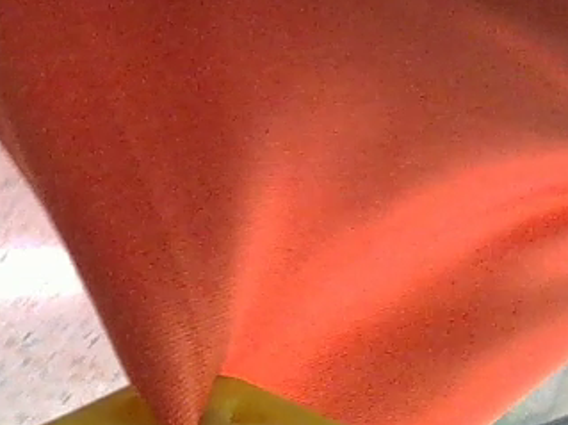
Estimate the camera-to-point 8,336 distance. ~21.3 centimeters
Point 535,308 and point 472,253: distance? ~2.4 centimeters
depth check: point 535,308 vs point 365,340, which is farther point 535,308
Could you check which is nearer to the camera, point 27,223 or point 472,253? point 472,253
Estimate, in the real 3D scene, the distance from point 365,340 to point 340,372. ~1.0 centimeters
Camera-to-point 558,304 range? ~18.3 centimeters
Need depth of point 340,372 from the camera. ~14.4 centimeters
